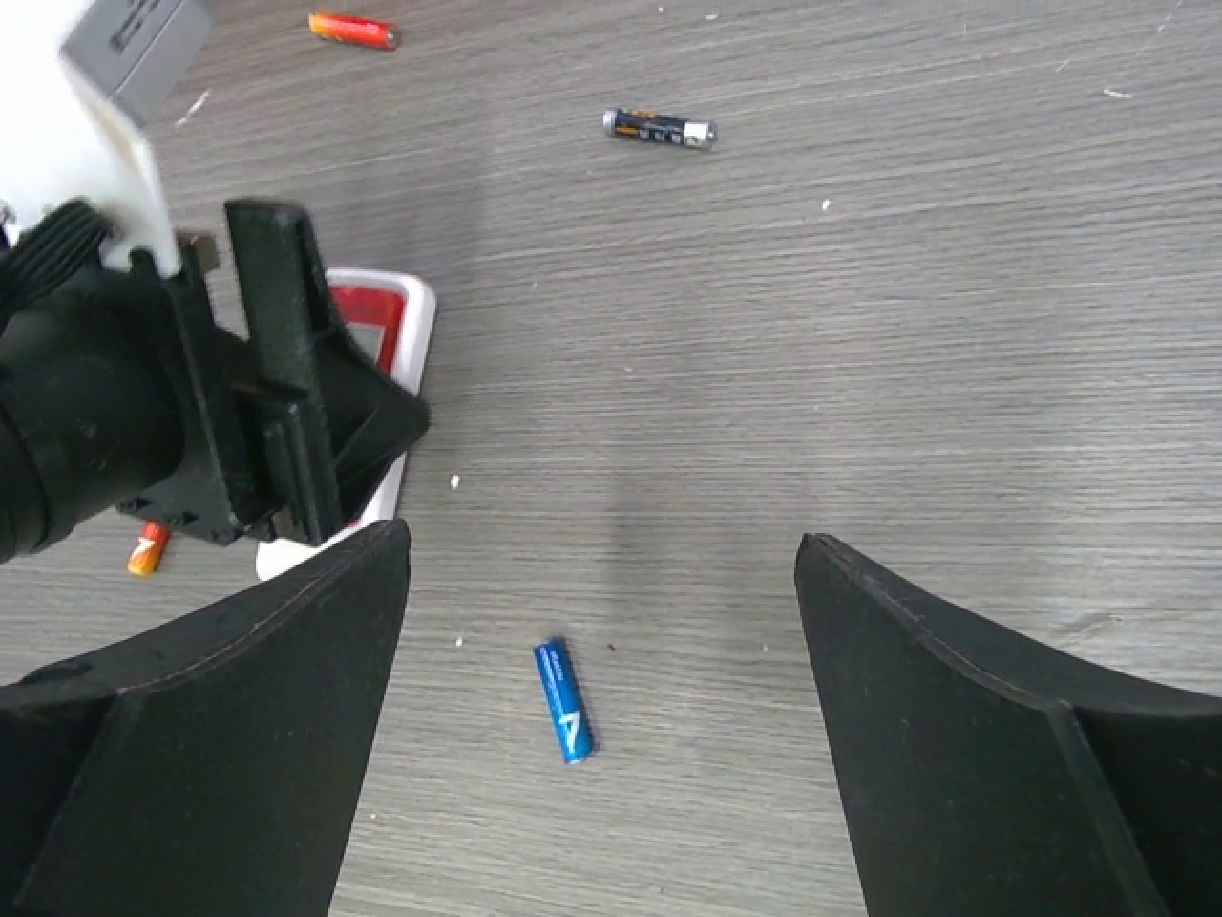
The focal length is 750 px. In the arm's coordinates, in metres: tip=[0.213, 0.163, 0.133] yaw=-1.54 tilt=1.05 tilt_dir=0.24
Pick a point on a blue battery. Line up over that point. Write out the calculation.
Blue battery: at (569, 721)
Where the gripper would land: (721, 555)
Offset right in the picture: about -0.053 m
Offset up in the picture: about -0.058 m
Picture right, in the arm's axes = (cos(yaw), sin(yaw)) = (cos(-1.54), sin(-1.54)) = (0.031, -1.000)
Picture up, in the arm's axes = (-sin(yaw), cos(yaw)) = (1.000, 0.031)
Move = offset right * picture right + offset up * picture up = -0.053 * (0.031, -1.000) + (-0.058) * (1.000, 0.031) = (-0.060, 0.051) m
Goal = tip + move = (0.213, 0.163) + (-0.060, 0.051) = (0.153, 0.214) m
Distance to move = sqrt((-0.060)^2 + 0.051^2) = 0.079 m
Lined up to begin with (within 0.02 m)? 0.079 >= 0.02, so no
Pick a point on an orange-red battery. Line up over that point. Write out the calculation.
Orange-red battery: at (149, 545)
Where the gripper would land: (721, 555)
Offset right in the picture: about -0.252 m
Offset up in the picture: about 0.003 m
Picture right, in the arm's axes = (cos(yaw), sin(yaw)) = (cos(-1.54), sin(-1.54)) = (0.031, -1.000)
Picture up, in the arm's axes = (-sin(yaw), cos(yaw)) = (1.000, 0.031)
Move = offset right * picture right + offset up * picture up = -0.252 * (0.031, -1.000) + 0.003 * (1.000, 0.031) = (-0.005, 0.252) m
Goal = tip + move = (0.213, 0.163) + (-0.005, 0.252) = (0.208, 0.415) m
Distance to move = sqrt((-0.005)^2 + 0.252^2) = 0.252 m
Lined up to begin with (within 0.02 m)? 0.252 >= 0.02, so no
